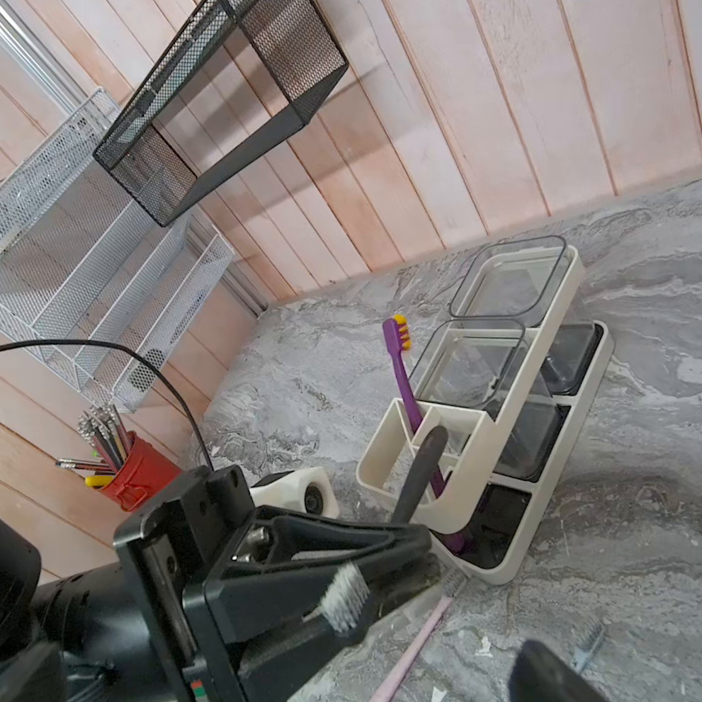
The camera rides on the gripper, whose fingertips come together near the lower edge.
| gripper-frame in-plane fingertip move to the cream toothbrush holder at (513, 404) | 6.1 inches to the right / 2.5 inches down |
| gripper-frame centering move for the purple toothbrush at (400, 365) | 3.1 inches to the right / 1.9 inches down |
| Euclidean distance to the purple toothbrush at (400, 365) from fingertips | 11.1 inches |
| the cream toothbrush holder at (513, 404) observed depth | 13.1 inches |
